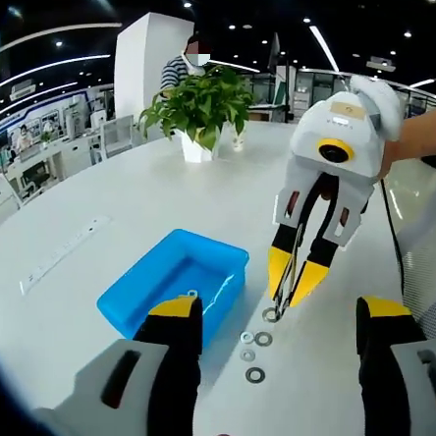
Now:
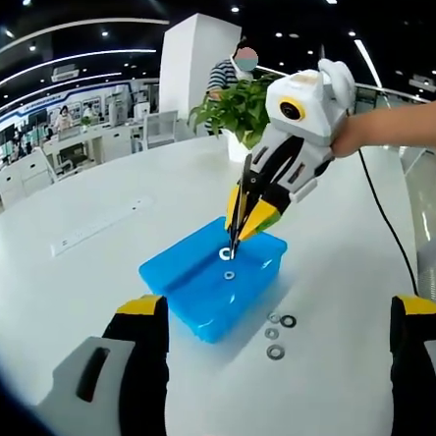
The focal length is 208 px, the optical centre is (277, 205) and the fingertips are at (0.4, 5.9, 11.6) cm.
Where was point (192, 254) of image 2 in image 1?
[150, 277]
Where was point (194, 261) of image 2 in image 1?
[154, 283]
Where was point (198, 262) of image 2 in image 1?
[158, 284]
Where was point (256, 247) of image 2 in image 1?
[217, 261]
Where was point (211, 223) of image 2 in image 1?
[167, 237]
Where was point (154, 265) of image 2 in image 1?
[112, 295]
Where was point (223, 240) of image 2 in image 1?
[182, 255]
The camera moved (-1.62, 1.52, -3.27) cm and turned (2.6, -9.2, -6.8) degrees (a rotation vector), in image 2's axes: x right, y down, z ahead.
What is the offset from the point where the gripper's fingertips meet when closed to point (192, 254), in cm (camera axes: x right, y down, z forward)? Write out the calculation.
Same point in image 1: (150, 277)
Lens distortion: too large to triangulate
Depth by eye ≈ 27.8 cm
Right of the camera ≈ -12.3 cm
Down from the camera ≈ 7.1 cm
Offset = (right, down, depth) − fingertips = (-12.3, 7.1, 27.8) − (0.4, 5.9, 11.6) = (-12.7, 1.2, 16.2) cm
Would closing now pinch that exact spot? no
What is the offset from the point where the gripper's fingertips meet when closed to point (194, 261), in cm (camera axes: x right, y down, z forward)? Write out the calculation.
Same point in image 1: (154, 283)
Lens distortion: too large to triangulate
Depth by eye ≈ 28.2 cm
Right of the camera ≈ -12.2 cm
Down from the camera ≈ 8.3 cm
Offset = (right, down, depth) − fingertips = (-12.2, 8.3, 28.2) − (0.4, 5.9, 11.6) = (-12.6, 2.4, 16.6) cm
Would closing now pinch that exact spot? no
